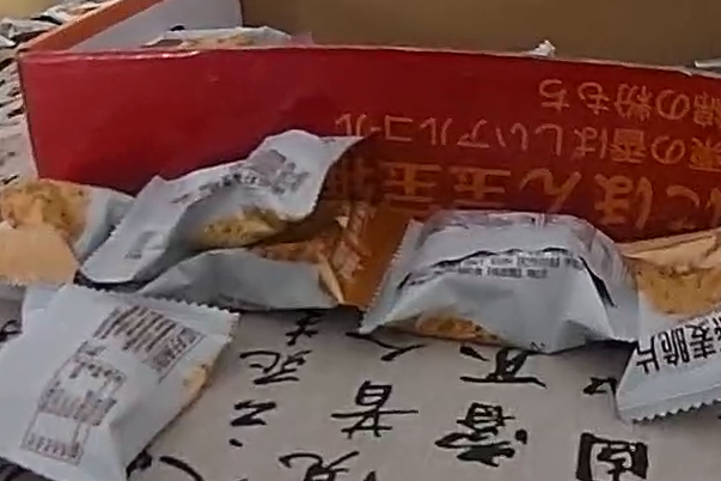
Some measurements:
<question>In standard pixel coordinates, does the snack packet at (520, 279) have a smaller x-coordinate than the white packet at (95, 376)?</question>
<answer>no</answer>
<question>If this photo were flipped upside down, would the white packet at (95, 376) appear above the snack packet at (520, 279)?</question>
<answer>yes</answer>
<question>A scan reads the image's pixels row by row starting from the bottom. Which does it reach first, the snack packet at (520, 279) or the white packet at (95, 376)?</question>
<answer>the white packet</answer>
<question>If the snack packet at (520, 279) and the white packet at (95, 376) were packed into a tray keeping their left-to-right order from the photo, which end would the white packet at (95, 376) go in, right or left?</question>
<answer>left</answer>
